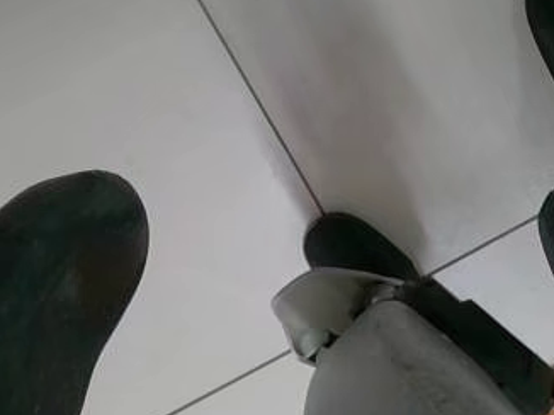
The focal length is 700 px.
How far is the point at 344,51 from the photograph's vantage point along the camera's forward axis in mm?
596

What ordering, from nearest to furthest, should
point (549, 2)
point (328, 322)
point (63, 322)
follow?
point (63, 322) < point (328, 322) < point (549, 2)

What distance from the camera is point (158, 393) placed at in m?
0.638

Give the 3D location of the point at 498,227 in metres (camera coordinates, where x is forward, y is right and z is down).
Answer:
(0.615, 0.198, 0.017)

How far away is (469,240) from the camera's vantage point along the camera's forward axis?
61.9 cm

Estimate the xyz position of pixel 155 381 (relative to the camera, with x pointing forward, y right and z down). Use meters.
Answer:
(0.639, -0.109, 0.156)

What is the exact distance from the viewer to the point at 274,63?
0.600m

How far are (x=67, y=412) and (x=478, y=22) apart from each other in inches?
22.66

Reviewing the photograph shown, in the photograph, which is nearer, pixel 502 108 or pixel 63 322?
pixel 63 322

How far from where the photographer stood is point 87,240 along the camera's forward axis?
0.080m

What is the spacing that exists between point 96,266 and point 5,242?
0.012m

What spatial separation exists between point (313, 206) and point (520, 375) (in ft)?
1.214

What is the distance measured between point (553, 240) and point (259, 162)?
1.717 ft

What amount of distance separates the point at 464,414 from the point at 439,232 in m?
0.480

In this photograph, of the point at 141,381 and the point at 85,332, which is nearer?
the point at 85,332

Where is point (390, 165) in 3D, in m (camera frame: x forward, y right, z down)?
(0.611, 0.100, -0.038)

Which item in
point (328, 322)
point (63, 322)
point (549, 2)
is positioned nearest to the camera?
point (63, 322)

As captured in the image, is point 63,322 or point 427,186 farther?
point 427,186

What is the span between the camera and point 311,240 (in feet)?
2.056

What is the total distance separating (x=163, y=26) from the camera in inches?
23.59

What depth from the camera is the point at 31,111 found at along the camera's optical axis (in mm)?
615

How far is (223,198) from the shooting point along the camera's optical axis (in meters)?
0.623

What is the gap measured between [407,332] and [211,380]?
1.464ft
